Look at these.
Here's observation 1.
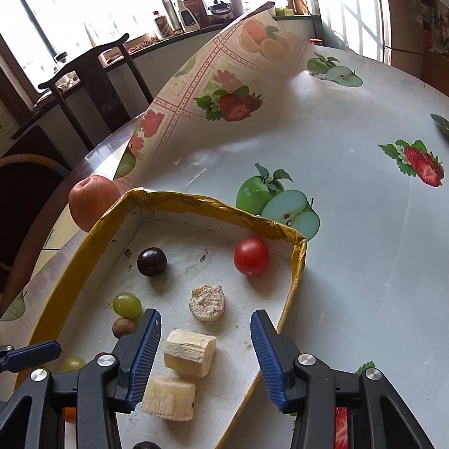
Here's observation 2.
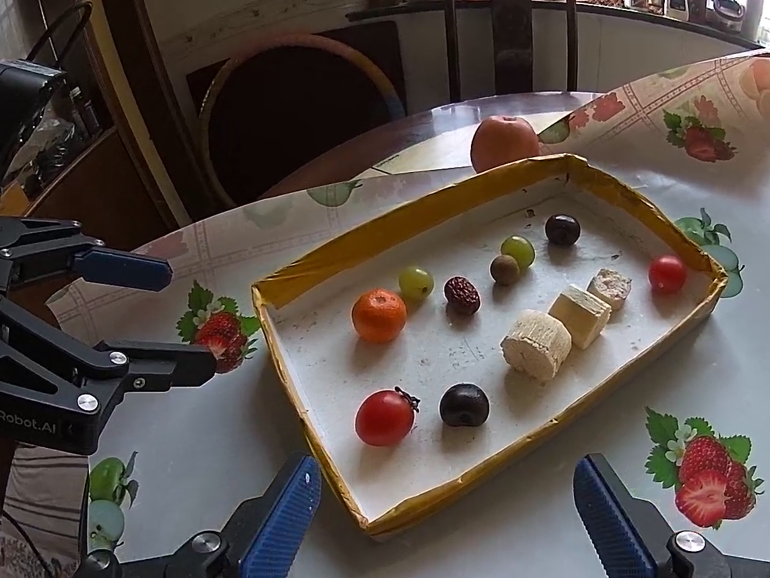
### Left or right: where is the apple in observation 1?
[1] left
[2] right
1

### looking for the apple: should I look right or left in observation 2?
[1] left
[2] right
2

